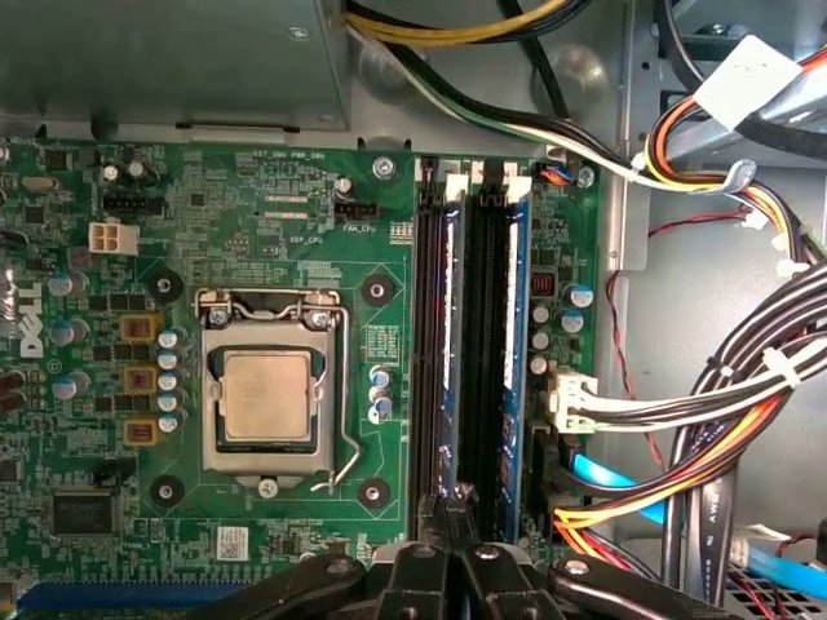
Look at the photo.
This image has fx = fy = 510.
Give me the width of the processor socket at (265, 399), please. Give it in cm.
roughly 3.0 cm
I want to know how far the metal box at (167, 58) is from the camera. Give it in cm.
About 12.9 cm.
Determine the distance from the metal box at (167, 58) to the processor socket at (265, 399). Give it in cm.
Estimated: 10.9 cm.
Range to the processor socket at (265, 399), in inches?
About 7.1 in from the camera.
